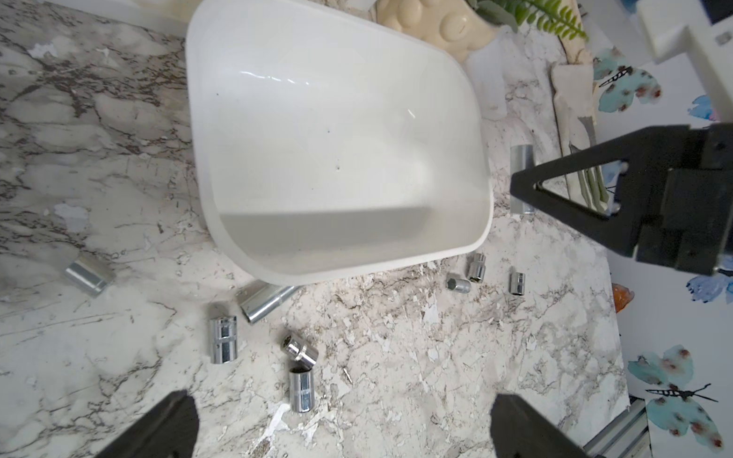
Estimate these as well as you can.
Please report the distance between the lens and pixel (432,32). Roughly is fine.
about 27 centimetres
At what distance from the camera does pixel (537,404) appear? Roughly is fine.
about 42 centimetres
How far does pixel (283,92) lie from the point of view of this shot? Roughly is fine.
about 25 centimetres
